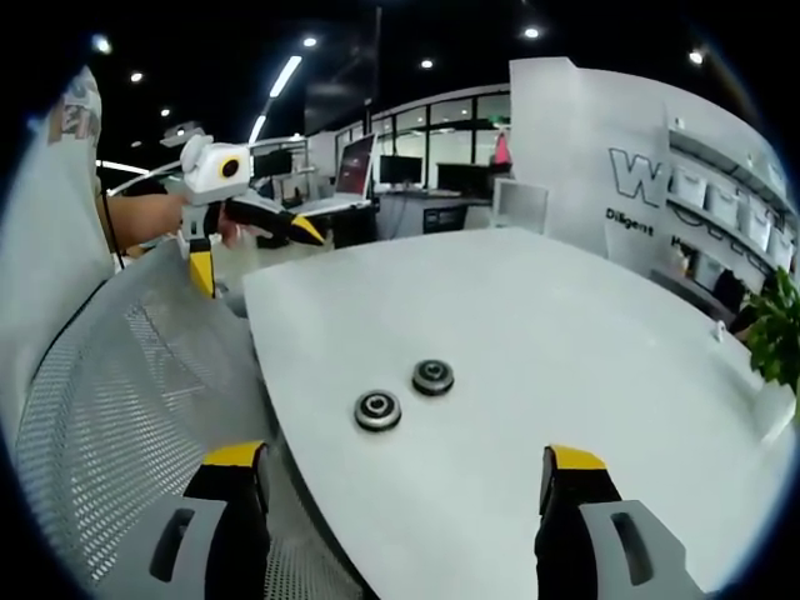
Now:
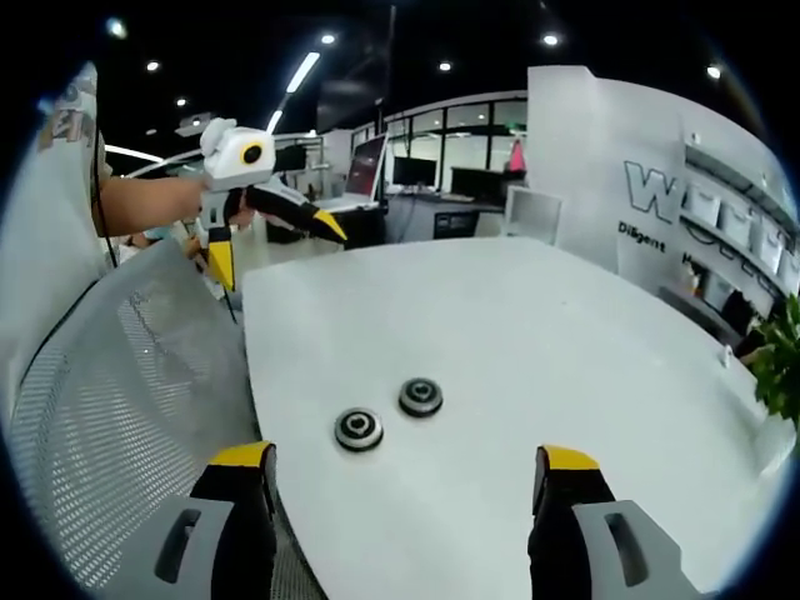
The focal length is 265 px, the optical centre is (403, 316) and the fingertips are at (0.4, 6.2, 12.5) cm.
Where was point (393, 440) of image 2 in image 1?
[410, 420]
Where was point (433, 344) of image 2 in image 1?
[437, 329]
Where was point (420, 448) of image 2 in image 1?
[435, 427]
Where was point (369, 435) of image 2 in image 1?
[388, 415]
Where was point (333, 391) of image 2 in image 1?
[346, 377]
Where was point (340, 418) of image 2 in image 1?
[359, 400]
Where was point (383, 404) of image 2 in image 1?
[397, 385]
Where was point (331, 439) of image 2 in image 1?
[352, 421]
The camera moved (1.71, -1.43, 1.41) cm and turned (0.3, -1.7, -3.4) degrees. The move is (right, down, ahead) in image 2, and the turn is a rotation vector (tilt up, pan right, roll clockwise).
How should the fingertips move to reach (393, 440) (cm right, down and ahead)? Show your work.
Match in image 1: (410, 420)
Lens distortion: small
With the camera's turn undone = (410, 420) rotated by (-0.3, 1.7, 3.4) degrees = (412, 422)
Disparity in x = 412 − 393 = 19 px
Pixels from centre = 412 − 403 = 9 px
Depth = (focal length × move right − pixels from centre × move ahead) ÷ disparity = (265 × 1.71 − 9 × 1.41) ÷ 19 = (453.15 − 12.69) ÷ 19 = 440.46 ÷ 19 = 23.2 cm
Right of the camera ≈ -1.0 cm
Down from the camera ≈ 11.8 cm
Offset = (right, down, depth) − fingertips = (-1.0, 11.8, 23.2) − (0.4, 6.2, 12.5) = (-1.4, 5.6, 10.7) cm
Is that point where the fingertips would close? no
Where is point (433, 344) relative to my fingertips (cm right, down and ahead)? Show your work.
Match in image 1: (437, 329)
Lens distortion: small
With the camera's turn undone = (437, 329) rotated by (-0.3, 1.7, 3.4) degrees = (444, 333)
Disparity in x = 444 − 433 = 11 px
Pixels from centre = 444 − 403 = 41 px
Depth = (focal length × move right − pixels from centre × move ahead) ÷ disparity = (265 × 1.71 − 41 × 1.41) ÷ 11 = (453.15 − 57.81) ÷ 11 = 395.34 ÷ 11 = 35.9 cm
Right of the camera = (x − centre x) × depth ÷ focal length = (433 − 403) × 35.9 ÷ 265 = 4.1 cm
Down from the camera = (y − centre y) × depth ÷ focal length = (344 − 316) × 35.9 ÷ 265 = 3.8 cm
Offset = (right, down, depth) − fingertips = (4.1, 3.8, 35.9) − (0.4, 6.2, 12.5) = (3.7, -2.4, 23.4) cm
Is that point where the fingertips would close? no
